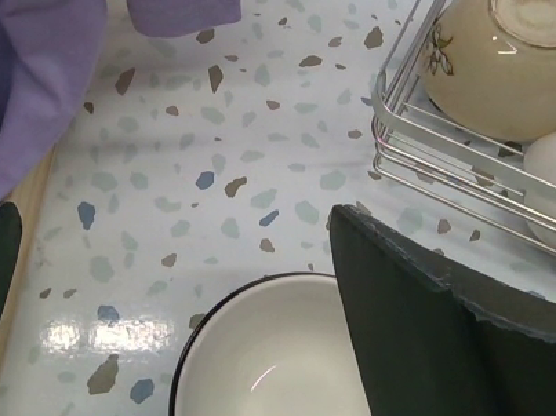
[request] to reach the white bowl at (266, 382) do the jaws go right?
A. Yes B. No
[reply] A
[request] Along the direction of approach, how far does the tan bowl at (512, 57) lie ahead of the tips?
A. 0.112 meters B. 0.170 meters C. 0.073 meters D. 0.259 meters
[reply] B
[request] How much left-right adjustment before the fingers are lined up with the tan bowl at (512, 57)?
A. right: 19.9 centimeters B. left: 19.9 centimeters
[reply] A
